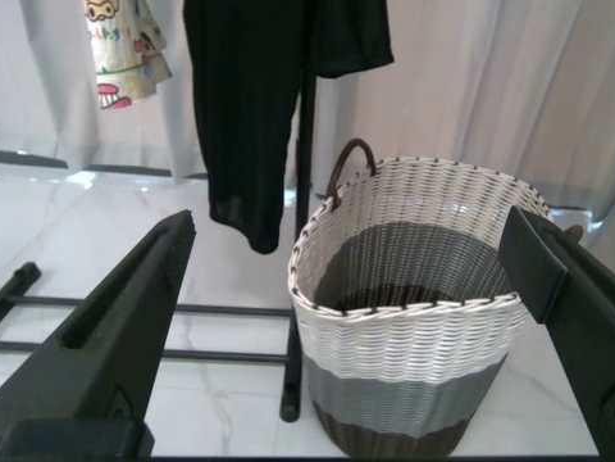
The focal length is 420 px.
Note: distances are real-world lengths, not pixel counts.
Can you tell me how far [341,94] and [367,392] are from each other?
104.2cm

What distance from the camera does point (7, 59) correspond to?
1.405 meters

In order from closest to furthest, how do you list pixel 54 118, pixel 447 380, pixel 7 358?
pixel 447 380, pixel 7 358, pixel 54 118

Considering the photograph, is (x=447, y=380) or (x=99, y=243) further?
(x=99, y=243)

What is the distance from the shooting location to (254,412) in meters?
0.825

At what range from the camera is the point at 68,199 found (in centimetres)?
141.5

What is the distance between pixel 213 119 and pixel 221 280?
580 mm

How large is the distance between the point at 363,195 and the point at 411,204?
0.145m

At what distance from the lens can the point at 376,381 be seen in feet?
1.849

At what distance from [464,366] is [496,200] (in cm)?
40.1

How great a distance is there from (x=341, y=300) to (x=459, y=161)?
0.878 meters

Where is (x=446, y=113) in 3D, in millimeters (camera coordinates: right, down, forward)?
(476, -403, 1417)

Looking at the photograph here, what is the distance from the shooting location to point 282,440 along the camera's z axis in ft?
2.573

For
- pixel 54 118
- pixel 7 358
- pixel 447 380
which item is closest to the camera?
pixel 447 380

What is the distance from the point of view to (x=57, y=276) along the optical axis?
1.112 metres

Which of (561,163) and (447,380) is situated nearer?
(447,380)

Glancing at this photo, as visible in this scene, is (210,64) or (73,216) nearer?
(210,64)

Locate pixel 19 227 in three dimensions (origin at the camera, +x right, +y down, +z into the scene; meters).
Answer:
(-0.876, -0.010, 1.273)

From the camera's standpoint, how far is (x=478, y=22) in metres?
1.237

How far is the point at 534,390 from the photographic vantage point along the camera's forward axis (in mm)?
902

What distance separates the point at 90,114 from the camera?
149.4cm

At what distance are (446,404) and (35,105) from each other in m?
1.629

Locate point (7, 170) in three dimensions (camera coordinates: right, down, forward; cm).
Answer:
(-111.0, -22.5, 154.4)
